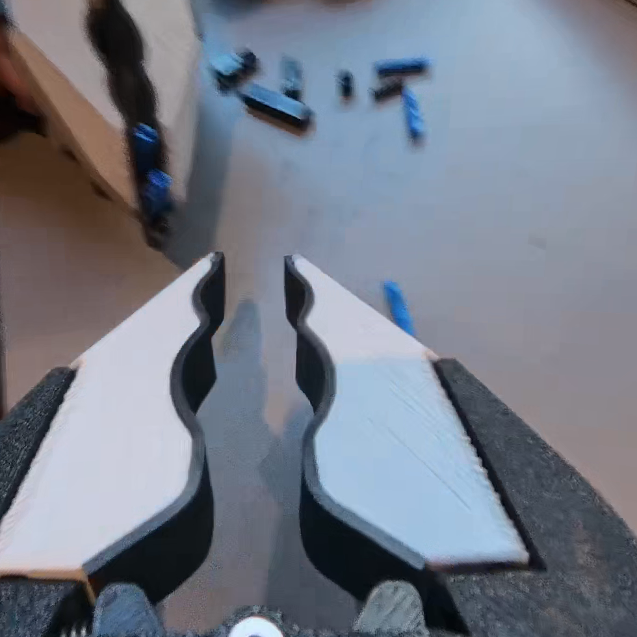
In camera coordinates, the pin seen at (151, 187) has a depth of 15.6 cm.
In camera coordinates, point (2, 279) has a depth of 22.3 cm.
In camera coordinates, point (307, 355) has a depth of 10.5 cm.
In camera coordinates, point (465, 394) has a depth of 9.3 cm.
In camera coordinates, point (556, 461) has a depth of 8.2 cm.
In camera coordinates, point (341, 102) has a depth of 23.9 cm.
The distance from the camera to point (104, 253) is 22.2 cm.
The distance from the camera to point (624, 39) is 22.9 cm.
